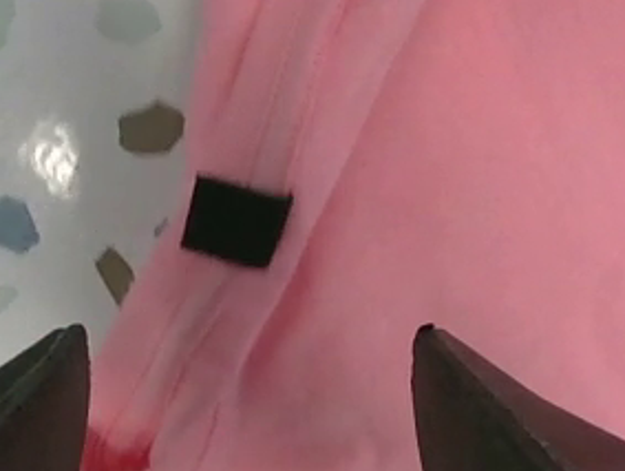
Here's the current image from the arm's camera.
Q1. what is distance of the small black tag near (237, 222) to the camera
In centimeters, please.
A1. 17.9 cm.

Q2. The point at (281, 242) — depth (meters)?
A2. 0.185 m.

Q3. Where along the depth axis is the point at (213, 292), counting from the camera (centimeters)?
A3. 19.0 cm.

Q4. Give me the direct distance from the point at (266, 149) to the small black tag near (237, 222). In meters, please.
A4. 0.018 m.

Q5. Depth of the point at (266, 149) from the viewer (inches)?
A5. 7.4 in.

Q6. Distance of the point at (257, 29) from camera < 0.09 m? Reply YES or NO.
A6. NO.

